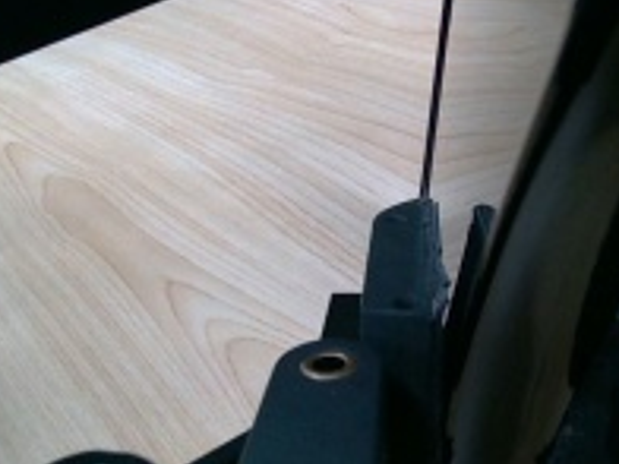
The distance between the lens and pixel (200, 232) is 0.29 m.
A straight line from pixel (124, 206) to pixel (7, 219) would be 0.06 m long.
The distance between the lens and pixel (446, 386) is 0.08 m.
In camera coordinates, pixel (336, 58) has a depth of 0.40 m.
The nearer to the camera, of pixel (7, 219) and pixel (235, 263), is pixel (235, 263).
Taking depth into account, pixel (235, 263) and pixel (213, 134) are 0.11 m apart.
